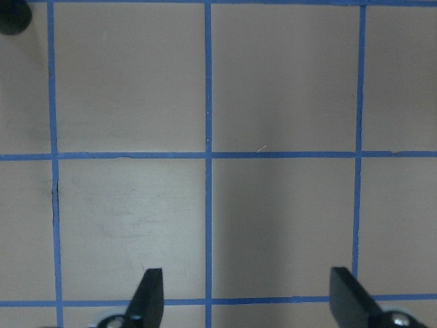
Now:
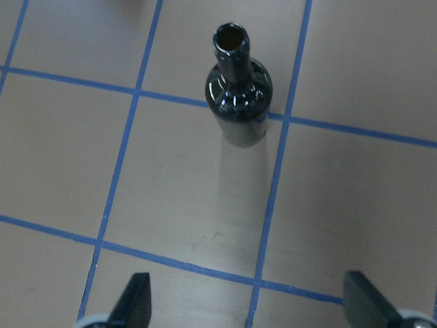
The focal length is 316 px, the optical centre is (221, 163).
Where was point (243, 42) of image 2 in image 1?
out of view
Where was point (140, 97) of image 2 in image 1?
out of view
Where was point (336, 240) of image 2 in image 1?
[116, 104]
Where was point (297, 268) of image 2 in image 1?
[87, 136]
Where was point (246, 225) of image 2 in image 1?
[33, 108]
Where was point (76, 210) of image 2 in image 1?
out of view
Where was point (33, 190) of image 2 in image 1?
out of view
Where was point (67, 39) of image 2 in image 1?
out of view
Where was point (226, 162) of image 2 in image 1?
[1, 53]
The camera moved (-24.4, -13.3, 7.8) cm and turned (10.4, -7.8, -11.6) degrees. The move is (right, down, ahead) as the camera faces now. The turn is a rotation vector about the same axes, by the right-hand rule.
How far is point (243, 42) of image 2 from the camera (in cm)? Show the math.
In image 1: out of view, so can't triangulate
Depth by eye ≈ 23.3 cm
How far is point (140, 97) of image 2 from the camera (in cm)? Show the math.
In image 1: out of view, so can't triangulate
Depth by eye ≈ 50.0 cm
